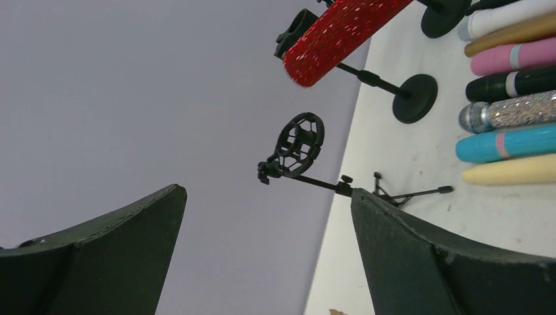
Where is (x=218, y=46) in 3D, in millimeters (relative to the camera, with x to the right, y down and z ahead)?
(-143, -278, 691)

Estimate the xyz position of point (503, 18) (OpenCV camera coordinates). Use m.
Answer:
(0.357, -0.224, 0.440)

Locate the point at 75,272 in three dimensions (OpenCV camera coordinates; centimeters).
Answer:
(-5.0, 2.8, 7.0)

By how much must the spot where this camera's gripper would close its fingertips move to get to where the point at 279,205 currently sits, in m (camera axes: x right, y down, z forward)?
(0.014, 0.102, 0.606)

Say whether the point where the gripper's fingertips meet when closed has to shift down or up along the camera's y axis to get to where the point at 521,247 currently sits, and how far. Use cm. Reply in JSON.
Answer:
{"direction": "down", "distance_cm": 9.7}

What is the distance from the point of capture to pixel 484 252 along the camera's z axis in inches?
2.62

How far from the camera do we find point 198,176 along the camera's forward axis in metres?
0.676

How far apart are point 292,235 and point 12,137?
65.0cm

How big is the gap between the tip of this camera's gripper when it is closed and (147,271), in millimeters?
66

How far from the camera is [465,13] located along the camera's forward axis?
0.526 metres

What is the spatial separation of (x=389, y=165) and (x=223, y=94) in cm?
42.6

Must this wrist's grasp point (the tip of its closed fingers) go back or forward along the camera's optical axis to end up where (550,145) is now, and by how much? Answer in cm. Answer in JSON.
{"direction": "forward", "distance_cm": 19.6}

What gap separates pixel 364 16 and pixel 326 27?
1.18 inches

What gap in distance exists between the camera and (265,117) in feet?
2.421

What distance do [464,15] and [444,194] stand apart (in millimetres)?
362

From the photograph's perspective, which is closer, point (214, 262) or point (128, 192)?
point (128, 192)

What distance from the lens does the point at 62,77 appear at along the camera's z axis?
0.573 m

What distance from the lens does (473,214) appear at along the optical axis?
43.5 centimetres

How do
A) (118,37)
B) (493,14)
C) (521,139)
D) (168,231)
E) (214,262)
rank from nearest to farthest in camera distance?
(168,231), (521,139), (493,14), (118,37), (214,262)

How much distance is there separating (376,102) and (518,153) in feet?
1.310

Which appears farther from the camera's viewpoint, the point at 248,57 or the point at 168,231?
the point at 248,57

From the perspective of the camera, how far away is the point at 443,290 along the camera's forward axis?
66mm

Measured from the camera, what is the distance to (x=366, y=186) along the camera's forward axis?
2.246 ft

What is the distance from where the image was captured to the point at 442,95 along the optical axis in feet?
1.810

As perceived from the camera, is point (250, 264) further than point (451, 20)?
Yes

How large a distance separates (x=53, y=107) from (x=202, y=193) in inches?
13.84

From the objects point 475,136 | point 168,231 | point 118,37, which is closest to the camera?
point 168,231
